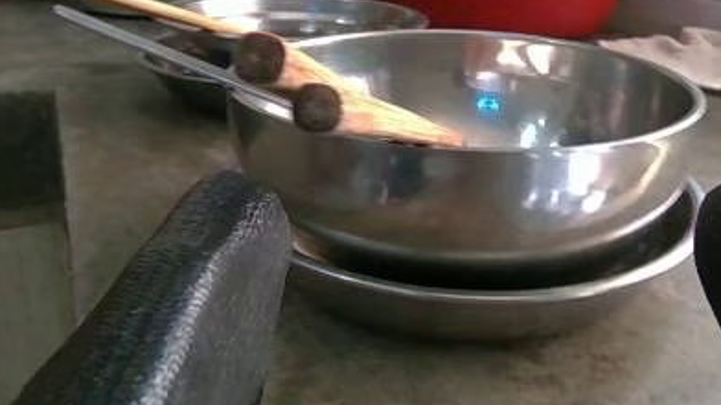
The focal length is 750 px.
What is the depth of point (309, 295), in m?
0.219
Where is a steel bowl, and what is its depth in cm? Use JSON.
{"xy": [576, 129], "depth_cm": 27.3}
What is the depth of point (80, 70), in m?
0.503
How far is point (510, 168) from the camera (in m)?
0.183
